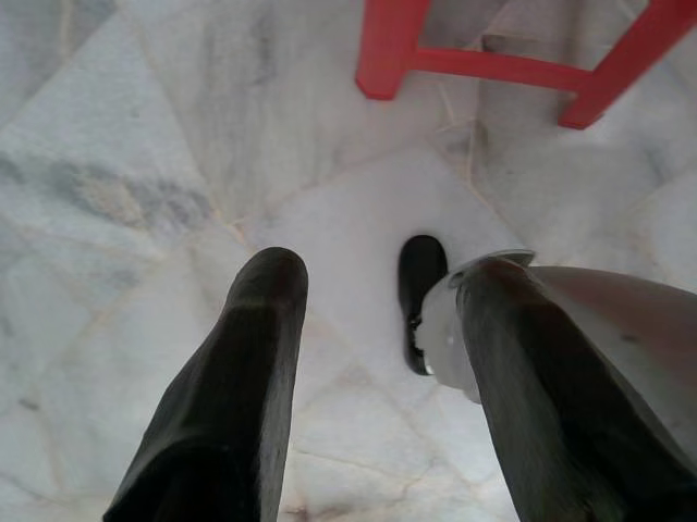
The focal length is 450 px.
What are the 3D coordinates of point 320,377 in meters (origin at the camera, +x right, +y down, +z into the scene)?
(-0.048, 0.172, 0.659)

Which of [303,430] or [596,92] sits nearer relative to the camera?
[596,92]

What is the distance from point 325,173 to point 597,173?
1.271ft

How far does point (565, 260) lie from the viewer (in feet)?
2.07

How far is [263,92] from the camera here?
64.0cm

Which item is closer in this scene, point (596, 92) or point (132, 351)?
point (596, 92)

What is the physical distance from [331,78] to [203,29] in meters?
0.20

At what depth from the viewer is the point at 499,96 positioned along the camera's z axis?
2.047 feet

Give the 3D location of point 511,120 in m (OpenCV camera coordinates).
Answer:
(0.224, -0.202, 0.625)

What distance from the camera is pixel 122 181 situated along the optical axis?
66.1 centimetres

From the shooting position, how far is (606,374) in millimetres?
63

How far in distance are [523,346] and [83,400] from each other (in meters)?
0.79

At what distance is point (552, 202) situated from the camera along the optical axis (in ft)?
2.06

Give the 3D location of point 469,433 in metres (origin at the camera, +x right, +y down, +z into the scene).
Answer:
(0.171, 0.251, 0.648)

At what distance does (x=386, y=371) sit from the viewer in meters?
0.65

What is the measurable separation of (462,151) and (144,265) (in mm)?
499

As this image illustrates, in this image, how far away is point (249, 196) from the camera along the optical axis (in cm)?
64.9

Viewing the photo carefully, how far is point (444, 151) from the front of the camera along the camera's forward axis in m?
0.63

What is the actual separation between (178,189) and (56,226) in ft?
0.66
